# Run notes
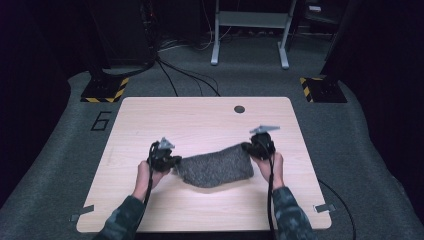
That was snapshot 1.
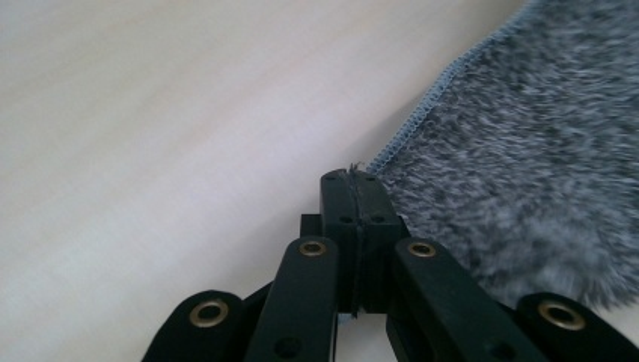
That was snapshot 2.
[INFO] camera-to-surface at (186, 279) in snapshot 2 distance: 137 mm
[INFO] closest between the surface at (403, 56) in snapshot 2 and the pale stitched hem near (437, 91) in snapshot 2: the pale stitched hem near (437, 91) in snapshot 2
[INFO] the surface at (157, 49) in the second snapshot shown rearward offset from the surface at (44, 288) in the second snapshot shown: 60 mm
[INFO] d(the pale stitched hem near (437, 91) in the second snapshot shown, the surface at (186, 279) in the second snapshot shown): 145 mm
